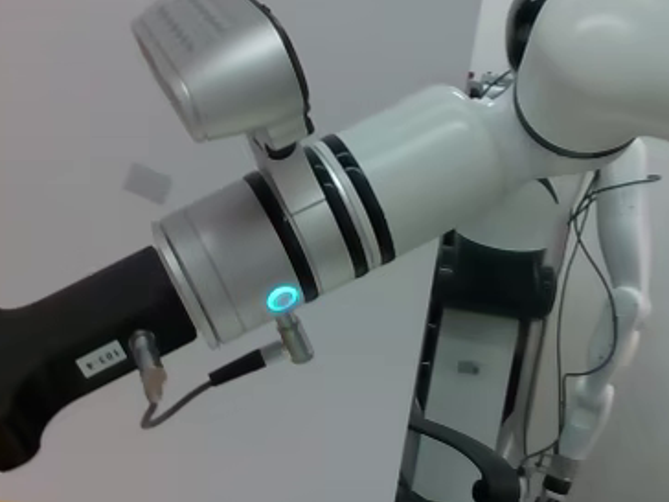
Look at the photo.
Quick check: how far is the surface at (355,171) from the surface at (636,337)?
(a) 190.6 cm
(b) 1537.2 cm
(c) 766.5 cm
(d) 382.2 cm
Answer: a
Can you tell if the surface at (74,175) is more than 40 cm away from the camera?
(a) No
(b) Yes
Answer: b
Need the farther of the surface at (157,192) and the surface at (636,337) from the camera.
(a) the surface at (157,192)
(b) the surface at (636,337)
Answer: b
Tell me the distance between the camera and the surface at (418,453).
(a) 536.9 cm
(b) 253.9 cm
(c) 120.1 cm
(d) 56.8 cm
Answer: b
